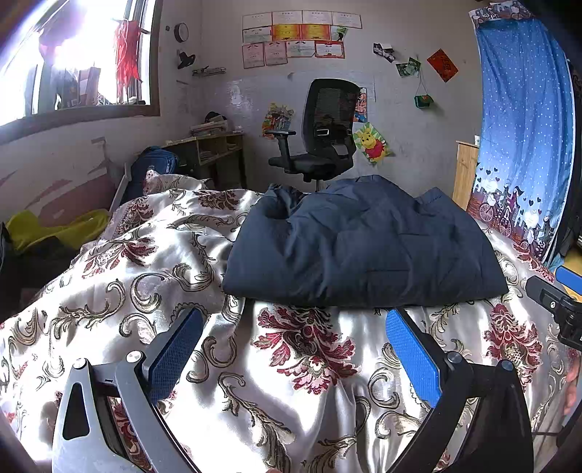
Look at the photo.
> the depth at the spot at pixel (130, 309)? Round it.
about 20 centimetres
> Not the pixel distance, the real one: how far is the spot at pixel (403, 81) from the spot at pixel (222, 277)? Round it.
about 235 centimetres
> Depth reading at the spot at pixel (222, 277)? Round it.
about 33 centimetres
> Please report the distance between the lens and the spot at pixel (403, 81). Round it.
about 153 centimetres
